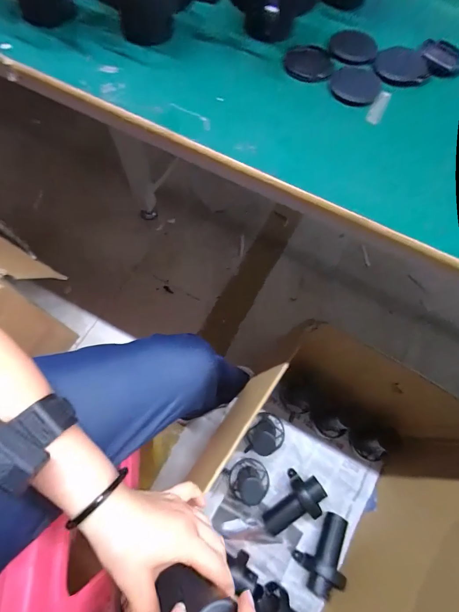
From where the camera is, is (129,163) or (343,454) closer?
(343,454)

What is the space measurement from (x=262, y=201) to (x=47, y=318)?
0.81 m

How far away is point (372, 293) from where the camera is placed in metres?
1.10

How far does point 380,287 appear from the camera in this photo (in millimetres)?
1085

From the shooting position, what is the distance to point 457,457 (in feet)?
2.33

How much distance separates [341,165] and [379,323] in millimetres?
922

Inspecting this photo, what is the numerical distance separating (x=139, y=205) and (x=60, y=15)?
0.80m

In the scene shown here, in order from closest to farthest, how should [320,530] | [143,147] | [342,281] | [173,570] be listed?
[173,570], [320,530], [143,147], [342,281]

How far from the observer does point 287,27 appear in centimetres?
33.2

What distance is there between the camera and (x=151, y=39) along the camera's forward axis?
0.32m

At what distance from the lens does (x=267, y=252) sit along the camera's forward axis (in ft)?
3.60

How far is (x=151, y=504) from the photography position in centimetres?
28.1

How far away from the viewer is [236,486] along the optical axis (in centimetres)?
82.8

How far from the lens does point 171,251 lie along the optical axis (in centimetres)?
110.8

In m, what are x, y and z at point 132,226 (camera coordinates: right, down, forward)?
(-0.350, -0.285, 1.131)

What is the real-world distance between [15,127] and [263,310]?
1.20m

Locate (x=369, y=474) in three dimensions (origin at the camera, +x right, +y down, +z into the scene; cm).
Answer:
(37.6, 45.2, 84.3)

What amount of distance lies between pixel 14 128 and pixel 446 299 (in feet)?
5.56

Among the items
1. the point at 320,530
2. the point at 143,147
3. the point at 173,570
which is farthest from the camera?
the point at 143,147

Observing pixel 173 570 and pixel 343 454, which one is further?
pixel 343 454

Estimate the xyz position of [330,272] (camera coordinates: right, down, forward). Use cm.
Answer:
(37.9, -12.6, 117.6)

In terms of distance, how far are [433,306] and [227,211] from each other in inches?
30.60
